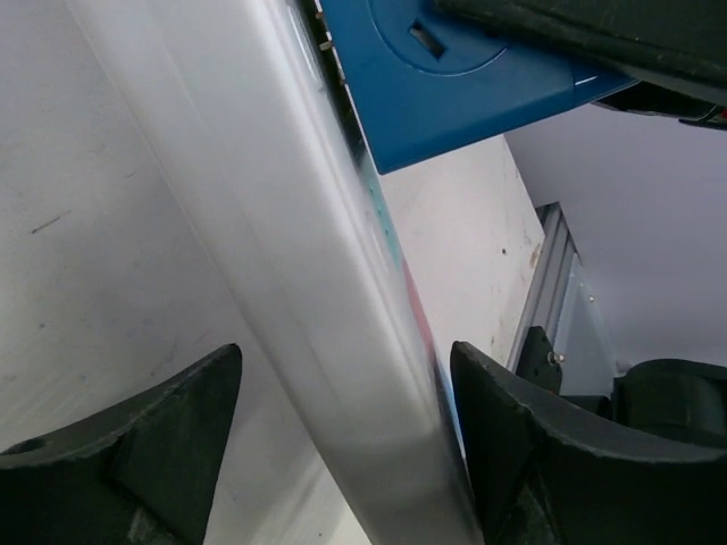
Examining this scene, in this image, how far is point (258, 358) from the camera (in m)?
0.189

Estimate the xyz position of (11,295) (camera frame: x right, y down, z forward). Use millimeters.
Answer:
(-105, 6, 128)

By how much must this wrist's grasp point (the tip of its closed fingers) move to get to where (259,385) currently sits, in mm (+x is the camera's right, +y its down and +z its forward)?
(-39, 22, 39)

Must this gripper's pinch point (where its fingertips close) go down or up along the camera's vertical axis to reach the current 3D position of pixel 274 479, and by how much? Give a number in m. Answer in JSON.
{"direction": "down", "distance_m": 0.061}

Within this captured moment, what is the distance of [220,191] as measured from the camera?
7.6 cm

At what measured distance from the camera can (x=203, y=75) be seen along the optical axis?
0.068 meters

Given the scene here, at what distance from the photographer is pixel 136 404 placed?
93 mm

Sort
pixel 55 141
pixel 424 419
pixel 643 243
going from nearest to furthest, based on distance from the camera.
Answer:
pixel 424 419 → pixel 55 141 → pixel 643 243

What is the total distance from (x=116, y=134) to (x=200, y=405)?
0.108 m

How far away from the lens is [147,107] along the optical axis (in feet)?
0.230

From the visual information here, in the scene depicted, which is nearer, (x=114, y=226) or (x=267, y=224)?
(x=267, y=224)

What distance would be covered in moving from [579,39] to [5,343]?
0.161m

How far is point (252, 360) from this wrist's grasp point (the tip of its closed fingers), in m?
0.058

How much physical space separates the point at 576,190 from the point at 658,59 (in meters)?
0.496

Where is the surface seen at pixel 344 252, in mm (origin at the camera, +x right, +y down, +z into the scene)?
(-5, -4, 79)

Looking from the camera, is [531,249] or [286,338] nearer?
[286,338]

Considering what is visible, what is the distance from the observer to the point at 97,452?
0.067 metres

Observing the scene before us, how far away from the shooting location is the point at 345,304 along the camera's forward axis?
8.3 cm

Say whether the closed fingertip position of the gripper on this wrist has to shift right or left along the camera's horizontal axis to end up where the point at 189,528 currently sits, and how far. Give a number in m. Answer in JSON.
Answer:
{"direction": "left", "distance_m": 0.034}

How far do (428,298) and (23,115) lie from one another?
228 millimetres

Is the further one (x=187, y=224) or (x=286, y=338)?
(x=187, y=224)

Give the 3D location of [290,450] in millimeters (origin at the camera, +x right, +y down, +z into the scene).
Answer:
(-35, 76, 194)

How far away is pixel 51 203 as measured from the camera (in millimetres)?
139

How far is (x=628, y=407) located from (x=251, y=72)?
318mm

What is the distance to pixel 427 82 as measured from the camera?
0.083 m

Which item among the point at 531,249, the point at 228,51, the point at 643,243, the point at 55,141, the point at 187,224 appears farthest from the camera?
the point at 643,243

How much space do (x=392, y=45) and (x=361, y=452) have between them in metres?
0.082
